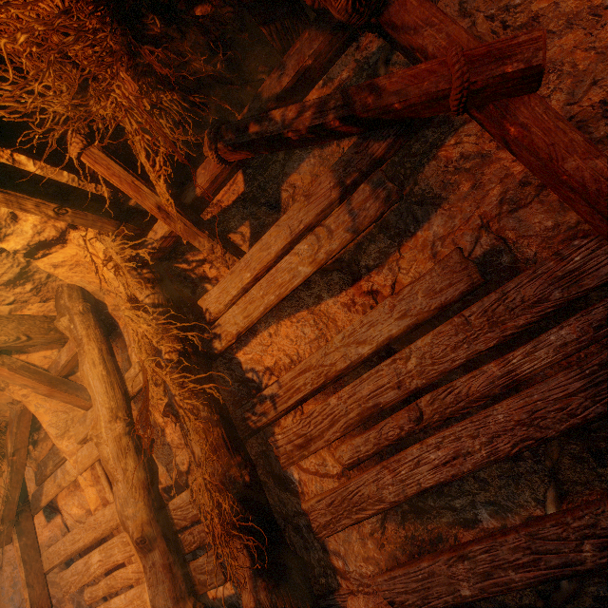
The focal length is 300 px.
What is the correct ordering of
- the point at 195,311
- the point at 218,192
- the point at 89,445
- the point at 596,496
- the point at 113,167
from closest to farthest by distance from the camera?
the point at 596,496 → the point at 113,167 → the point at 218,192 → the point at 195,311 → the point at 89,445

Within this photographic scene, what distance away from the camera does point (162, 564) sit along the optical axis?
2.42 m

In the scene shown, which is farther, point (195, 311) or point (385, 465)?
point (195, 311)

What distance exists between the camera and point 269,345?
245cm

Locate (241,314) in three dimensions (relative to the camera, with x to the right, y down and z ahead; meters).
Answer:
(-0.50, 0.09, 2.44)

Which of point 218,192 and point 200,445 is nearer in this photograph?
point 200,445

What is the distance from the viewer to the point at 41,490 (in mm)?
3838

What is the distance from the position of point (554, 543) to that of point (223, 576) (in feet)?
7.54

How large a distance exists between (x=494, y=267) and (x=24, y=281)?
13.5ft

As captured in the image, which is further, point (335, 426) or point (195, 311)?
point (195, 311)

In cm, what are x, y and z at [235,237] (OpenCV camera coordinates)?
(-68, -66, 300)

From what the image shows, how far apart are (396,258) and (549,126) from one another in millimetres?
1082

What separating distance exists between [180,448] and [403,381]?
2402 mm

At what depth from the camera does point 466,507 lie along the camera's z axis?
195cm

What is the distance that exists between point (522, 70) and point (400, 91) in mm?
492

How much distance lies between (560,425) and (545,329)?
51 cm

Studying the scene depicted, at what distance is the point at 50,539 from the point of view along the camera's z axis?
436 centimetres

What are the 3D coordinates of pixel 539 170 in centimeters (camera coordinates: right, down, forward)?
(109, -62, 141)

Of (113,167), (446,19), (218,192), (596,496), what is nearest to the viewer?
(446,19)

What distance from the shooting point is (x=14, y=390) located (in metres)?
3.37

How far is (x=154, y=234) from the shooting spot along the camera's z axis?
262 centimetres

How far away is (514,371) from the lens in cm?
157

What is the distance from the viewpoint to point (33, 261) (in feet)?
9.65
